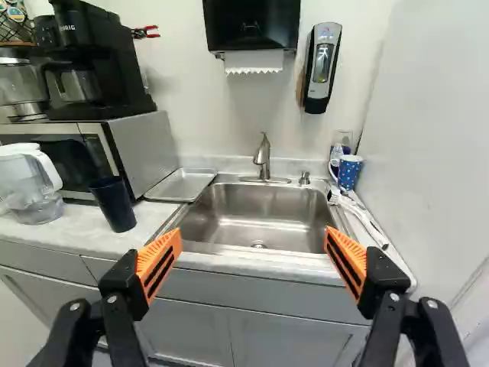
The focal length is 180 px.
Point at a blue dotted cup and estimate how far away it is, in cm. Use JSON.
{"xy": [350, 164], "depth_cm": 75.6}
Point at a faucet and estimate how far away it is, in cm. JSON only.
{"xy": [262, 154], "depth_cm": 67.5}
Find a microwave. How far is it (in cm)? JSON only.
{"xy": [133, 148], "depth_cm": 68.2}
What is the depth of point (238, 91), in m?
0.848
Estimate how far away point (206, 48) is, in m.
0.781
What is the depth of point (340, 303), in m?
0.494
